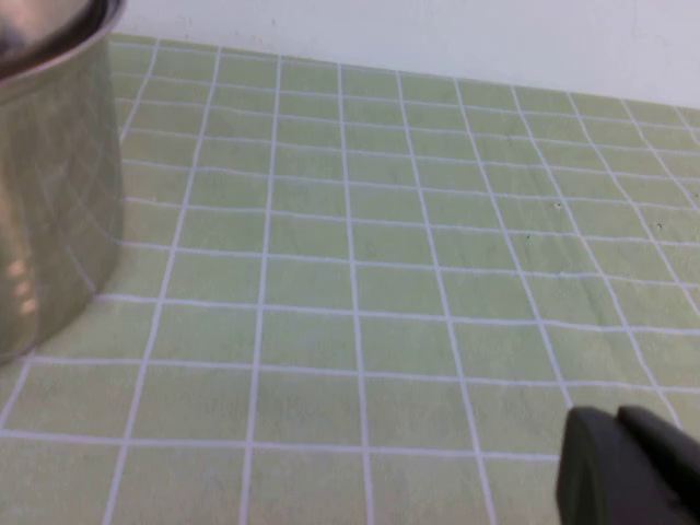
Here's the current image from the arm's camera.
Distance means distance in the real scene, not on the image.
<question>What's the as-the-crow-flies distance from the spot at (671, 502) to the spot at (433, 375)?</question>
<answer>around 23.8 cm</answer>
<question>Can you tell how far the spot at (311, 292) is from the camera?</question>
<answer>around 34.9 cm</answer>
<question>For this image, is the camera closer to the spot at (325, 446) or not, when compared with the spot at (255, 295)? Reply YES or NO.</question>
<answer>YES</answer>
<question>From the camera, how far is the spot at (16, 214)?</question>
<answer>around 25.0 cm</answer>
<question>If I drew a straight line from the spot at (16, 214) to the spot at (325, 446), how long would it be?</question>
<answer>around 15.3 cm</answer>
